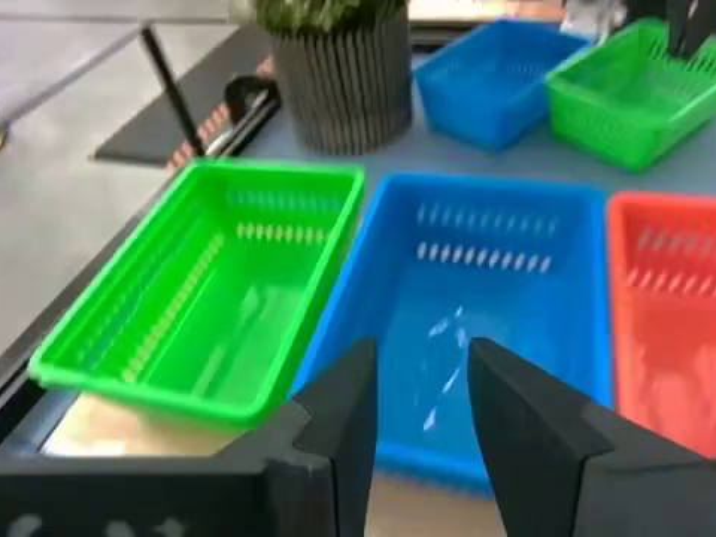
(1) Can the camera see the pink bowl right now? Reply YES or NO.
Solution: NO
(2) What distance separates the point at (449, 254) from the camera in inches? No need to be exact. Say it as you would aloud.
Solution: eleven inches
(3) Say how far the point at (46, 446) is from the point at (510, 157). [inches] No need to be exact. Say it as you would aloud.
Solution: sixteen inches
